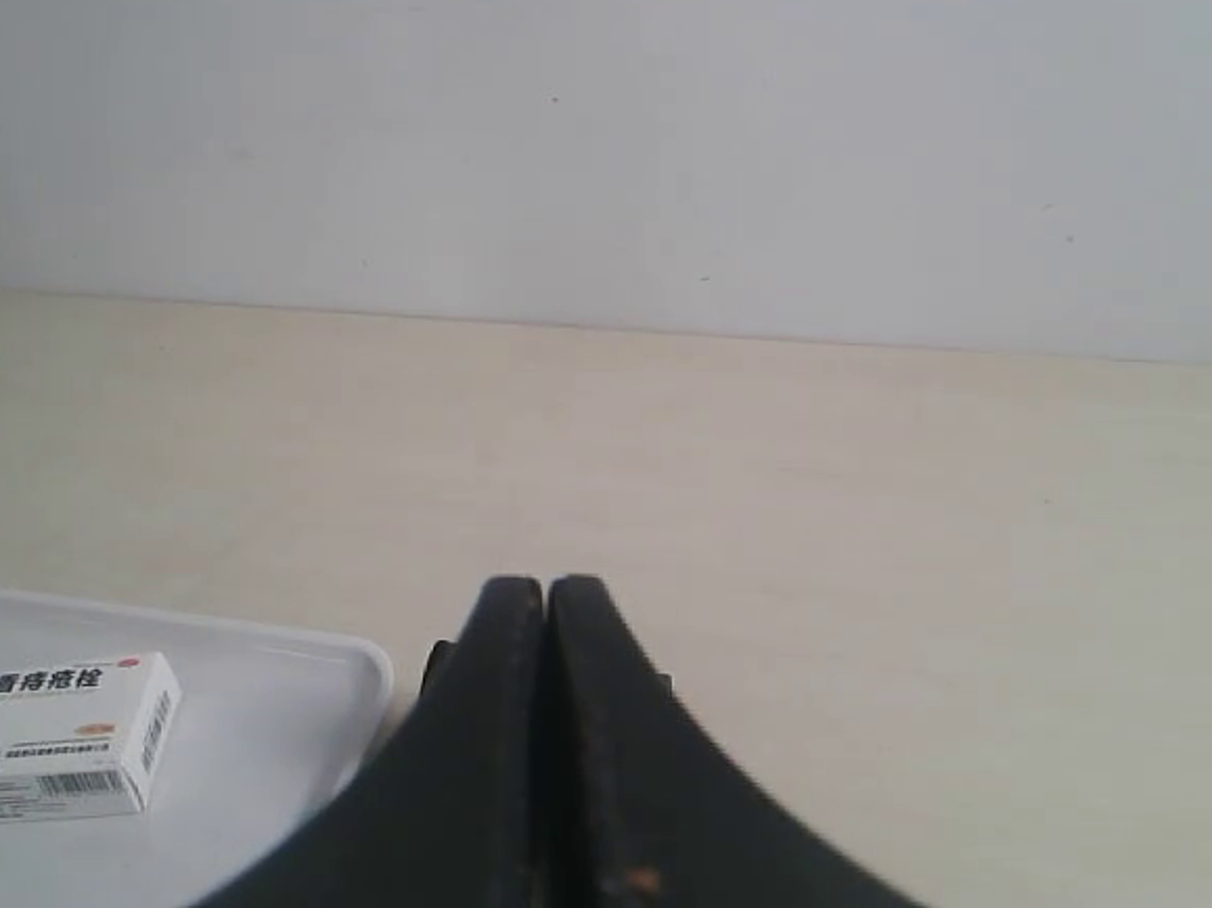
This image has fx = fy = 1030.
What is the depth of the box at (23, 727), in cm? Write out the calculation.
Actual span ≈ 6.3 cm
Opposite edges: (19, 668), (30, 820)
Span in pixels = √((30 - 19)² + (820 - 668)²) = 152 px
Distance from the camera = focal length · actual span / span in pixels = 1030 · 6.3 / 152 = 42.7 cm
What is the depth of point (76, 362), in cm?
74.7
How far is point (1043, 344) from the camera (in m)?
0.639
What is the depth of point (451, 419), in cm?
64.6
